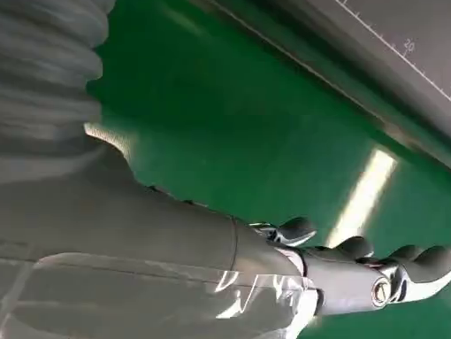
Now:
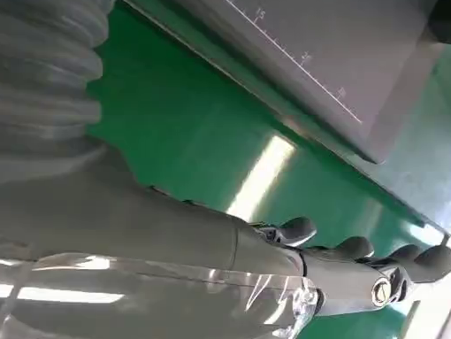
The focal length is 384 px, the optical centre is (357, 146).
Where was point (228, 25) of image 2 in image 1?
[315, 10]
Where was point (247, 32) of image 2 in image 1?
[337, 17]
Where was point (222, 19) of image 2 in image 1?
[307, 4]
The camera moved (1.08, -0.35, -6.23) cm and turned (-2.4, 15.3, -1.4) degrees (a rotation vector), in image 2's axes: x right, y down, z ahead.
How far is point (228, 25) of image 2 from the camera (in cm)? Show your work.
In image 1: (315, 10)
Lens distortion: small
With the camera's turn undone = (315, 10) rotated by (2.4, -15.3, 1.4) degrees = (208, -21)
Disparity in y = -21 - 25 = -46 px
Pixels from centre = -21 - 146 = -167 px
Depth = (focal length * move down - pixels from centre * move ahead) / disparity = (384 * (-0.35) - (-167) * (-6.23)) / (-46) = (-134.4 - 1040.41) / (-46) = -1174.81 / (-46) = 25.5 cm
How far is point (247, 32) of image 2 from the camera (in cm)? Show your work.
In image 1: (337, 17)
Lens distortion: small
With the camera's turn undone = (337, 17) rotated by (2.4, -15.3, 1.4) degrees = (233, -10)
Disparity in y = -10 - 32 = -42 px
Pixels from centre = -10 - 146 = -156 px
Depth = (focal length * move down - pixels from centre * move ahead) / disparity = (384 * (-0.35) - (-156) * (-6.23)) / (-42) = (-134.4 - 971.88) / (-42) = -1106.28 / (-42) = 26.3 cm
